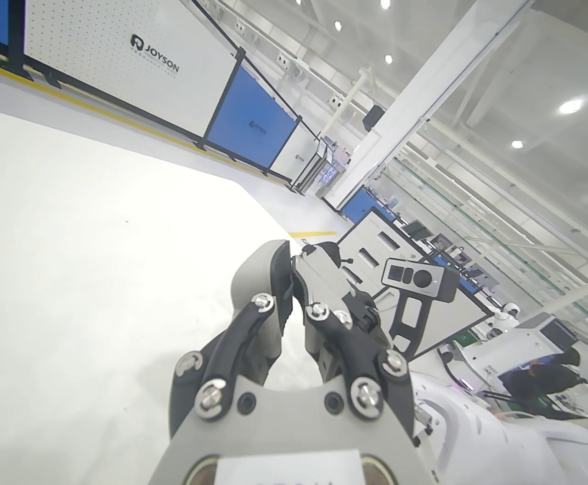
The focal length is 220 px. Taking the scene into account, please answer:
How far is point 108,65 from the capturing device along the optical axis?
4.617 feet

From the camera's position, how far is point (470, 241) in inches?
177.77

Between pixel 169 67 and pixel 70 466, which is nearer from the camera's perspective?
pixel 70 466

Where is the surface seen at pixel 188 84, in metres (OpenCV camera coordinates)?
(-0.898, -1.508, 1.823)

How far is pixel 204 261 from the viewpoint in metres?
0.338

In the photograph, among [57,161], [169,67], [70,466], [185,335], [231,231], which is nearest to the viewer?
[70,466]

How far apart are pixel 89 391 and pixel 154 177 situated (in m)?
0.365

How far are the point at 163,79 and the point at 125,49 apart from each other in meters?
0.304

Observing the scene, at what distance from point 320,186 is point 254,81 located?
7.539 ft

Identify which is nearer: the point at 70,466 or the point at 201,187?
the point at 70,466

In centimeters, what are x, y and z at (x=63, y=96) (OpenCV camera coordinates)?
(-156.8, -110.1, 137.0)

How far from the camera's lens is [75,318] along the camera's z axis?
0.593 ft

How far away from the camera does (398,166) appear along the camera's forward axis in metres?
4.608

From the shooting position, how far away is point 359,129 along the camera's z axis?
429.6 cm

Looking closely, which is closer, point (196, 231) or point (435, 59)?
point (196, 231)

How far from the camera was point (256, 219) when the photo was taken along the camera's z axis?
57.9 cm

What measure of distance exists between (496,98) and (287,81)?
3650mm

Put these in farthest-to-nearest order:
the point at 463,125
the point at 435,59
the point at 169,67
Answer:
the point at 463,125, the point at 435,59, the point at 169,67

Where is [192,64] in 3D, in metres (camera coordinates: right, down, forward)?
(-0.815, -1.606, 1.723)

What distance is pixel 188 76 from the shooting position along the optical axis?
1.775 meters

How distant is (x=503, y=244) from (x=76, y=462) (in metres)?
5.995

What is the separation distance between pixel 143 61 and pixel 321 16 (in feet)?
13.058

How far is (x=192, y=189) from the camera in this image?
461mm
